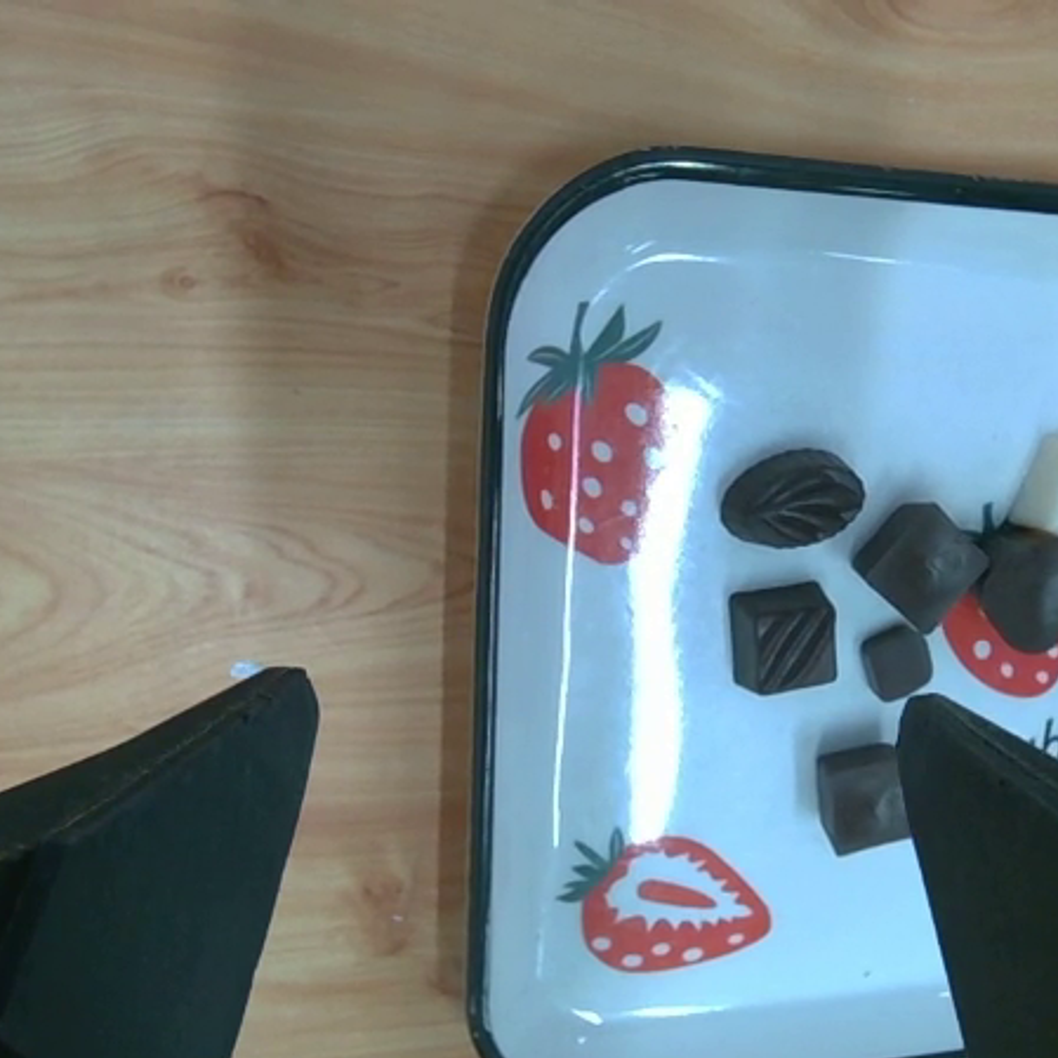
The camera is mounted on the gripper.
Prompt: Quick one: in the image, is the strawberry-printed white tray seen at (759,305) down or up from the chocolate seen at (792,500)?
(1) up (2) down
Response: (1)

Prompt: Tell me: right or left, which way does the strawberry-printed white tray seen at (759,305) have to move to be centred across the width of the photo?
(1) left (2) right
Response: (1)

Prompt: Hey, quick question: would the chocolate seen at (792,500) be narrow enough for the gripper if the fingers open to 5 cm?
(1) No (2) Yes
Response: (2)

Prompt: which way should the chocolate seen at (792,500) move sideways to be horizontally centered in the image? choose one please.
(1) left (2) right
Response: (1)

